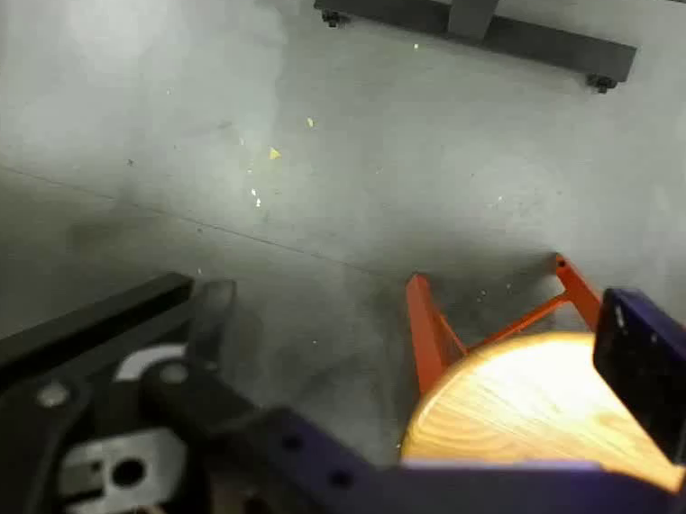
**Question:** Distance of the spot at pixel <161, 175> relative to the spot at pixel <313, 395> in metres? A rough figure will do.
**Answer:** ~0.6 meters

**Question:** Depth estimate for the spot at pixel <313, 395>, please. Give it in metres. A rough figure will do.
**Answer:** The camera is 1.4 meters from the spot at pixel <313, 395>.

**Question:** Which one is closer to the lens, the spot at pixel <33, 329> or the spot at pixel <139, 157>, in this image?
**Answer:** The spot at pixel <33, 329> is the nearer one.

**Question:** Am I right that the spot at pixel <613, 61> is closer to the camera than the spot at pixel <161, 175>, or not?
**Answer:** yep

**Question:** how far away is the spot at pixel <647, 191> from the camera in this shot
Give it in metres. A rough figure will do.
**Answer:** Roughly 1.3 meters.

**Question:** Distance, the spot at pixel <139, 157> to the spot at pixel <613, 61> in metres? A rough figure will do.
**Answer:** Roughly 1.0 meters in a straight line.

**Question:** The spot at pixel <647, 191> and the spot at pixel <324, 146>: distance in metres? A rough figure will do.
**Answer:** They're about 0.6 meters apart.

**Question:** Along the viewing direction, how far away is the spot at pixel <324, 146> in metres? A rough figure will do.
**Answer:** The camera is 1.3 meters from the spot at pixel <324, 146>.

